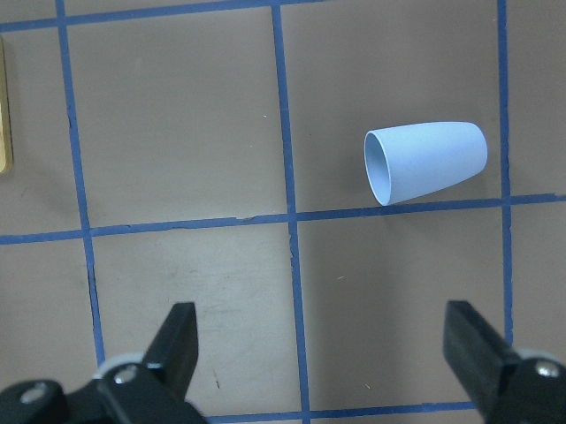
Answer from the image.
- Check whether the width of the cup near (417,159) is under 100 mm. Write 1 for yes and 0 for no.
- 1
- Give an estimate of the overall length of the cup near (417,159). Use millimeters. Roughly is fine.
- 120 mm
